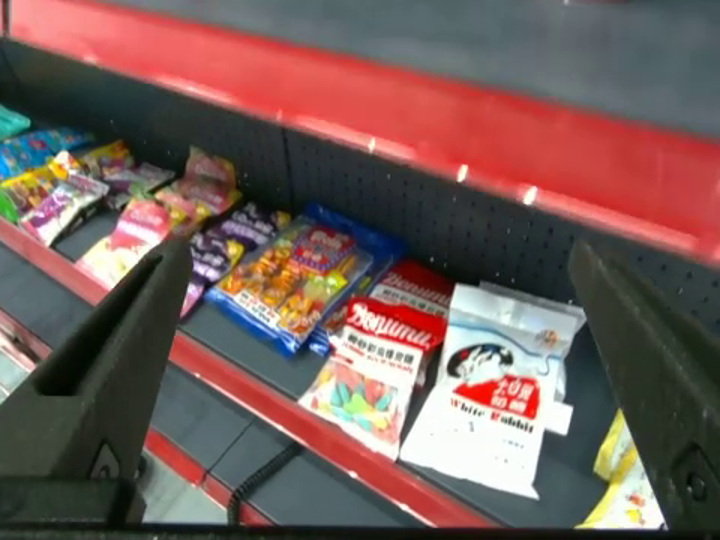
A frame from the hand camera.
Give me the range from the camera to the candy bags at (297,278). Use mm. 674
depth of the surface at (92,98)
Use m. 0.990
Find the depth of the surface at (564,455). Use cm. 52.9
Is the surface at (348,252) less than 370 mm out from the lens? No.
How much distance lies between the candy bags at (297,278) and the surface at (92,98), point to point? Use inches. 26.4
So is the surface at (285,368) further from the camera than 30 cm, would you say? Yes.
